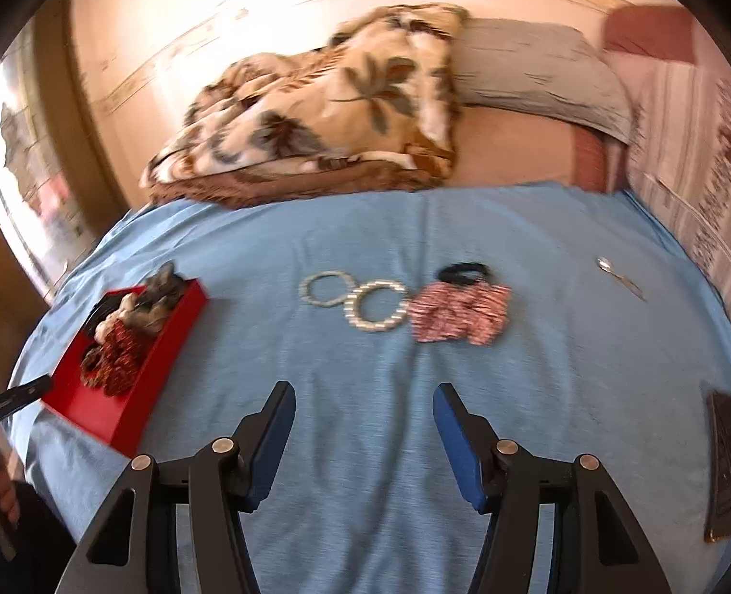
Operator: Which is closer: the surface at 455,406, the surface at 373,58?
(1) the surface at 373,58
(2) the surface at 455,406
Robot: (2) the surface at 455,406
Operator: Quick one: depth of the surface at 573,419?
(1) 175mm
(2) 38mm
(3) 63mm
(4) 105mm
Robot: (1) 175mm
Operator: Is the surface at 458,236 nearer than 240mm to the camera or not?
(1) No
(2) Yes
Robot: (1) No
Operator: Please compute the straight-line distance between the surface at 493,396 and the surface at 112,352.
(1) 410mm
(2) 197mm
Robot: (1) 410mm
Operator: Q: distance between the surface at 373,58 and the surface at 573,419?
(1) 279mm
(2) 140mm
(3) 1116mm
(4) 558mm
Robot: (4) 558mm
